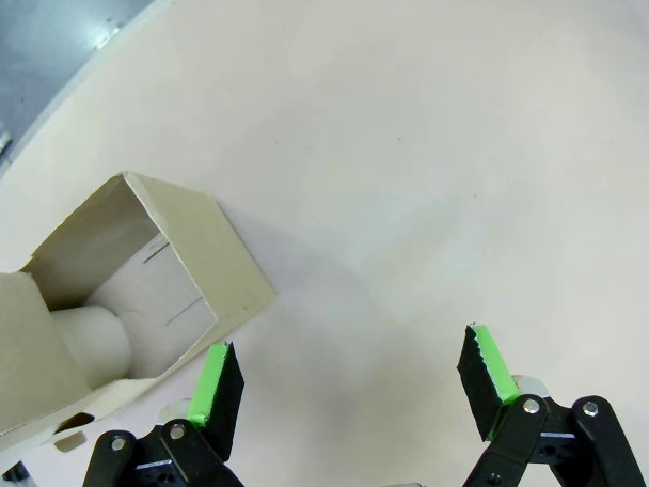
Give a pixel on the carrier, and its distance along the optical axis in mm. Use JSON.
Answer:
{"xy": [237, 268], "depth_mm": 215}

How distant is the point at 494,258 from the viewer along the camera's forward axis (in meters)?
0.225

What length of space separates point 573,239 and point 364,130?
15.6 centimetres

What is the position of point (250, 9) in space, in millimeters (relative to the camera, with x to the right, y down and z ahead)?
(-59, -186, 264)

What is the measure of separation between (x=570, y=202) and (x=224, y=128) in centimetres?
24.2

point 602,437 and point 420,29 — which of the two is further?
point 420,29

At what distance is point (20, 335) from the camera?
142 millimetres

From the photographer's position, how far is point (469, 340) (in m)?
0.120

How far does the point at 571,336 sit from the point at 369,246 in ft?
0.487

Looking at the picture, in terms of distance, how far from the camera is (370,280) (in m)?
0.237

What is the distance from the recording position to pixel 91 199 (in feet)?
0.567

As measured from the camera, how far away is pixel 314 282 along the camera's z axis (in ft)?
0.796

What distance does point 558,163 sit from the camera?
0.726 ft

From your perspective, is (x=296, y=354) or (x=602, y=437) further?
(x=296, y=354)

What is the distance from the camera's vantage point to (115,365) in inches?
9.36

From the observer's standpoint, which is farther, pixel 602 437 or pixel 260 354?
pixel 260 354

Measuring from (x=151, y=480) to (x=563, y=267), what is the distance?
24.6 cm

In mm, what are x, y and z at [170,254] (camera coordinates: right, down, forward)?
(-109, 8, 259)
